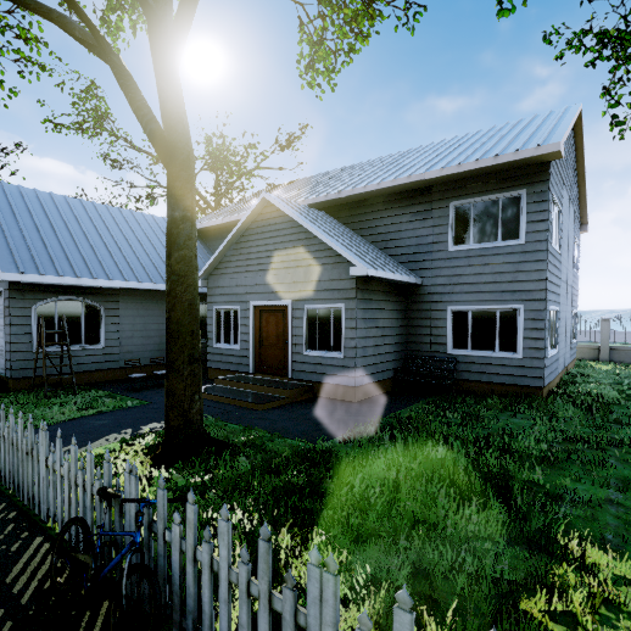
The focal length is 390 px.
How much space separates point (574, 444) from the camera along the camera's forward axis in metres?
6.67

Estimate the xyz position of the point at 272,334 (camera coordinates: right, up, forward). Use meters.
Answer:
(-1.30, -0.59, 11.75)

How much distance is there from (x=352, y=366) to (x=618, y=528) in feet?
21.0

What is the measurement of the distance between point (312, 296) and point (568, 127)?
8.12 m

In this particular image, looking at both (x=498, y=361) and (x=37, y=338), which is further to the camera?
(x=37, y=338)

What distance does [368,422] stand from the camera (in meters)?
8.16

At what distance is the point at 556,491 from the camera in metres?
4.82

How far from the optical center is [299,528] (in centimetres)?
403

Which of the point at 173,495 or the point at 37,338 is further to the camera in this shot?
the point at 37,338

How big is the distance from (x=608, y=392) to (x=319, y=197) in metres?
10.4

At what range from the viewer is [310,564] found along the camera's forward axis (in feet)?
6.69

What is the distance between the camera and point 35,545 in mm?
3942

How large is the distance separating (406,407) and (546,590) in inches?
252

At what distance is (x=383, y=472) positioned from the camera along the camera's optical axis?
5.26 meters

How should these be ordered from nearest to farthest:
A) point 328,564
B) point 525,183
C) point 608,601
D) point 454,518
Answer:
point 328,564
point 608,601
point 454,518
point 525,183

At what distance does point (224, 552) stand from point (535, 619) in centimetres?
241

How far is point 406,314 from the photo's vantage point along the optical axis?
479 inches

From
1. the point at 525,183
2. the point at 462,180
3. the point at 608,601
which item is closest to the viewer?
the point at 608,601

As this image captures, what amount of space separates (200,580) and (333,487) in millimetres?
2242

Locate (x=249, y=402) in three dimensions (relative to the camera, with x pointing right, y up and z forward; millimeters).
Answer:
(-1608, -2125, 9396)

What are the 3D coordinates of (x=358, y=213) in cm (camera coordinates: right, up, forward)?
(147, 343, 1334)

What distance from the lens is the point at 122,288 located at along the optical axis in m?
13.4

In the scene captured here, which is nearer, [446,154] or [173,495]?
[173,495]
